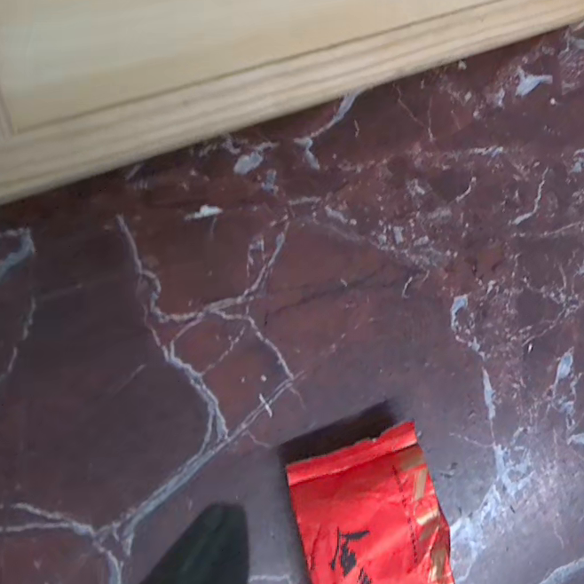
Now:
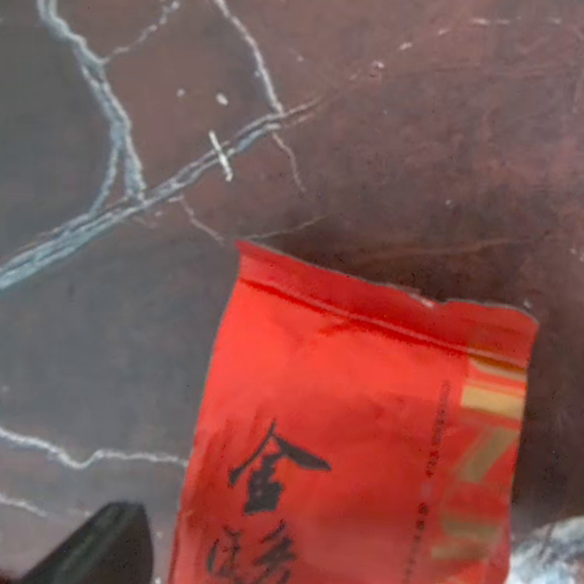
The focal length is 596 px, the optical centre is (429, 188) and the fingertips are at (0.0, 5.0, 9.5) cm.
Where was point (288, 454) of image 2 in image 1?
[351, 538]
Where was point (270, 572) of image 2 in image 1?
out of view
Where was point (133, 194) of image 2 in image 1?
[222, 437]
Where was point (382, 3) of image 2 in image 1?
[331, 320]
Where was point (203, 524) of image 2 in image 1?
out of view
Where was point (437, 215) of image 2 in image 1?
[366, 405]
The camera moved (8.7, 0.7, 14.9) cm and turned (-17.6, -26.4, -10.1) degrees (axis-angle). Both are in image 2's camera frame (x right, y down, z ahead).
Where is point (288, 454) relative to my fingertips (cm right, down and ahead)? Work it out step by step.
Same point in image 1: (351, 538)
Lens distortion: small
Corrected for the turn = (351, 538) rotated by (17.6, 26.4, 10.1) degrees = (586, 335)
Shift in x = 586 - 288 = 298 px
Pixels from centre = 586 - 429 = 157 px
Depth = (focal length × move right - pixels from centre × move ahead) / shift = (596 × 8.7 - 157 × 14.9) / 298 = (5185.2 - 2339.3) / 298 = 2845.9 / 298 = 9.6 cm
Right of the camera ≈ -2.3 cm
Down from the camera ≈ 4.0 cm
From the fingertips = (right, down, depth) - fingertips = (-2.3, 4.0, 9.6) - (0.0, 5.0, 9.5) = (-2.3, -1.0, 0.1) cm
If I closed now, would that point be between the fingertips? maybe
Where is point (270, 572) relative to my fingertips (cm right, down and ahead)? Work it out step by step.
Same point in image 1: out of view, so can't triangulate
Depth ≈ 9.7 cm
Right of the camera ≈ -2.6 cm
Down from the camera ≈ 5.8 cm
From the fingertips = (right, down, depth) - fingertips = (-2.6, 5.8, 9.7) - (0.0, 5.0, 9.5) = (-2.6, 0.8, 0.2) cm
If I closed now, would that point be between the fingertips? maybe
